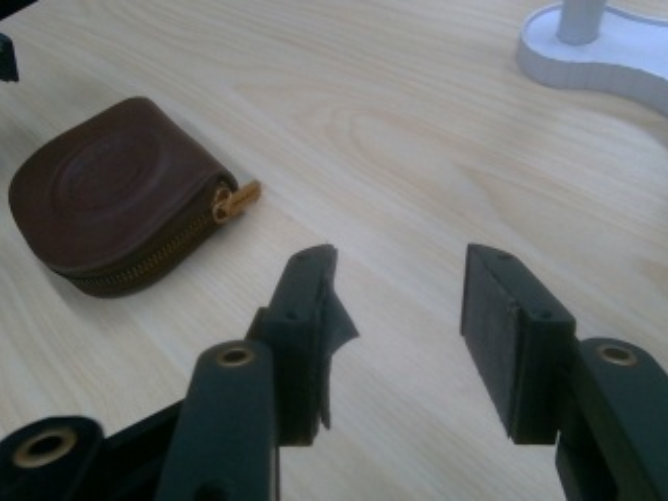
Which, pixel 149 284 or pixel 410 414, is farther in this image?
pixel 149 284

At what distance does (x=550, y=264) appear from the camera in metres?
0.17

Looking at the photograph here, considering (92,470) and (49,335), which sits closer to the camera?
(92,470)

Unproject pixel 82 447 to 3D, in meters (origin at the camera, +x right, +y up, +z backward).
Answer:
(-0.031, -0.024, -0.057)

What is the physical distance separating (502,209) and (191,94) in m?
0.21

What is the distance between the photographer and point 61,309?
21.2cm

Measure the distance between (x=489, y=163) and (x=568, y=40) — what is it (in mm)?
84

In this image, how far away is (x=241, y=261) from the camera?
0.21 metres

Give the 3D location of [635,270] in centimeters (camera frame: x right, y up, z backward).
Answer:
(11.3, -0.7, -16.3)

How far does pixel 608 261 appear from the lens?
0.549 ft

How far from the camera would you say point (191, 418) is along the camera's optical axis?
5.7 cm

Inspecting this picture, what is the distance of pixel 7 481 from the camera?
0.171 feet

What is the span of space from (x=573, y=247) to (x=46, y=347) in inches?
8.82

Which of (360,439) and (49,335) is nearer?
(360,439)

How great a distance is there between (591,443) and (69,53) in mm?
419

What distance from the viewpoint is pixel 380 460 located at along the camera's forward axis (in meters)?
0.15

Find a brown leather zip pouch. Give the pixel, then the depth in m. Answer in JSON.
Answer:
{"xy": [115, 199], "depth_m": 0.204}

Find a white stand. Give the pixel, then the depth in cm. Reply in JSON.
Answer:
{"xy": [648, 74], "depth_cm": 20.1}

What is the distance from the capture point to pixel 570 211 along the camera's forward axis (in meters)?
0.18
